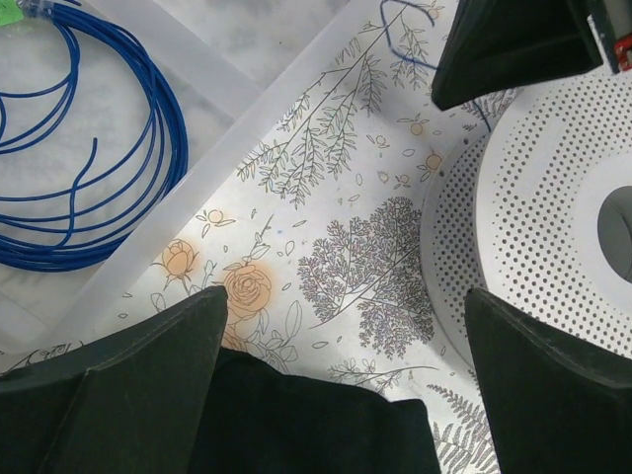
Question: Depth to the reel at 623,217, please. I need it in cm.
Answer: 23 cm

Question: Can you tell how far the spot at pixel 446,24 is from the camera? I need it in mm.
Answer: 290 mm

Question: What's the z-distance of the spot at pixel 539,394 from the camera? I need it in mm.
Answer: 88 mm

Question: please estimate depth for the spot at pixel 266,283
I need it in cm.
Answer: 24 cm

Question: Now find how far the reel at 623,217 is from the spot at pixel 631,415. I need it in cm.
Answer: 23 cm

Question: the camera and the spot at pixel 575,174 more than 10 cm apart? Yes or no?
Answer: yes

